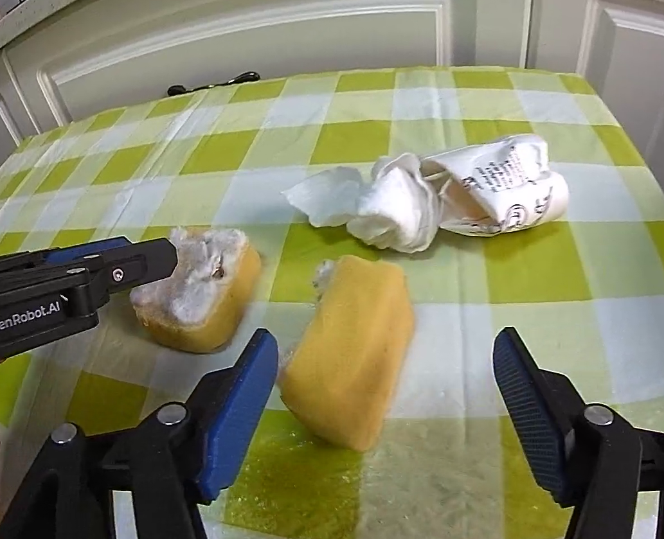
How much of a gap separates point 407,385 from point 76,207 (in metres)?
0.323

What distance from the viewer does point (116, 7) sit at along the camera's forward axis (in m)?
0.346

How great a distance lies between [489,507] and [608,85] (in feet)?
1.487

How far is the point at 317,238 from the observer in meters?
0.231

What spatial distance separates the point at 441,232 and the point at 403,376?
88mm

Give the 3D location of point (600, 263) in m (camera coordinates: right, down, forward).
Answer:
(0.147, -0.001, 0.182)

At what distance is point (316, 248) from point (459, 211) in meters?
0.084

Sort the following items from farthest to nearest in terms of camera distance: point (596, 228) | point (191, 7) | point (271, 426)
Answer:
point (191, 7) → point (596, 228) → point (271, 426)

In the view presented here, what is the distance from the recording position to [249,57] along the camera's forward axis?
0.399m

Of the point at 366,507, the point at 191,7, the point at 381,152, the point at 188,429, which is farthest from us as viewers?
the point at 191,7

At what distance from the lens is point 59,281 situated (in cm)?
10.3

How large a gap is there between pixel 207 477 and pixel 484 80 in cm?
37.6

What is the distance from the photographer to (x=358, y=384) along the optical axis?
13.1 cm

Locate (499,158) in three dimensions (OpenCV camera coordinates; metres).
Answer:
(0.082, -0.054, 0.177)

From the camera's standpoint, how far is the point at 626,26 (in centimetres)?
27.6

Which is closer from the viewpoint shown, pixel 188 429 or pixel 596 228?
pixel 188 429

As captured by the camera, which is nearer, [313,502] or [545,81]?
[313,502]

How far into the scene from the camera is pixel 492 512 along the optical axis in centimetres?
12.4

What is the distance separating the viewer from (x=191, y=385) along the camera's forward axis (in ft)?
0.604

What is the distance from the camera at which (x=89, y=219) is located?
29.3cm

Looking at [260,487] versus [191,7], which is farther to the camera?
[191,7]

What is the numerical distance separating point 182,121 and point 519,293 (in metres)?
0.351

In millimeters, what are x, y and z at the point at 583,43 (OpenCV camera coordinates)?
(264, -242, 311)
